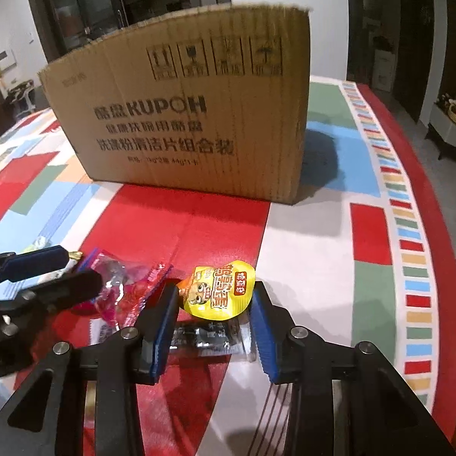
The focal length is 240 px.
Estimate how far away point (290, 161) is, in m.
0.154
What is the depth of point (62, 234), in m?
0.211
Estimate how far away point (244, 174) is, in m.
0.178
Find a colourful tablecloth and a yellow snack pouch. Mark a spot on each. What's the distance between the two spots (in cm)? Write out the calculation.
Colourful tablecloth: at (369, 229), depth ~ 16.3 cm
Yellow snack pouch: at (218, 290), depth ~ 11.3 cm
Gap in the image plane ~ 12.9 cm
Depth gap = 16.3 - 11.3 = 5.0 cm
Distance = sqrt(gap in the image plane**2 + depth gap**2) = sqrt(12.9**2 + 5.0**2) = 13.8 cm
